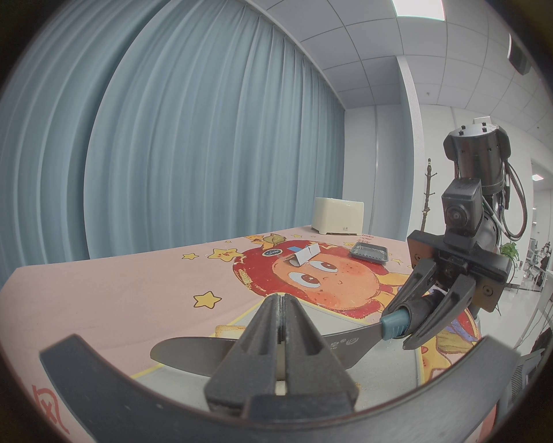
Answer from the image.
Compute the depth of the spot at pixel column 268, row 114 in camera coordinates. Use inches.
roughly 42.3 in
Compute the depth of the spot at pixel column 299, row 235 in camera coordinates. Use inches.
roughly 22.9 in
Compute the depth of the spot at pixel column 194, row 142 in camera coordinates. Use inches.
roughly 28.9 in
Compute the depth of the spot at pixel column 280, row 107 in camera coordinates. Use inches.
roughly 45.4 in
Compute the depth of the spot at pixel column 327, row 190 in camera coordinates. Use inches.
roughly 81.4 in
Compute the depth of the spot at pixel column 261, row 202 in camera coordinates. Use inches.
roughly 46.6 in
